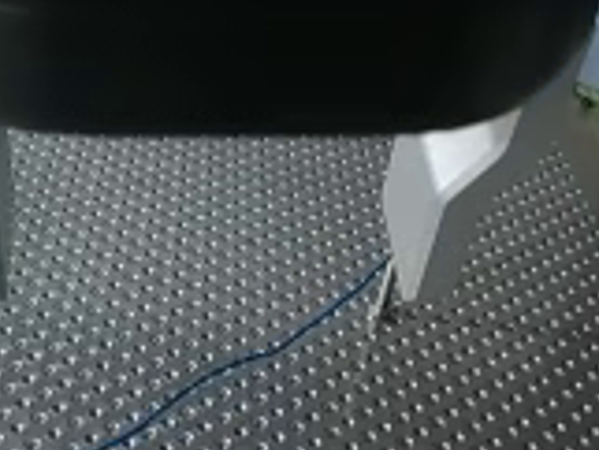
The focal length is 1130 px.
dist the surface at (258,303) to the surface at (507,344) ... 0.155 m
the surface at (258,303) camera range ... 0.717 m
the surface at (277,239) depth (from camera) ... 0.783 m
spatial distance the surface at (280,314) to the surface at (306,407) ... 0.085 m
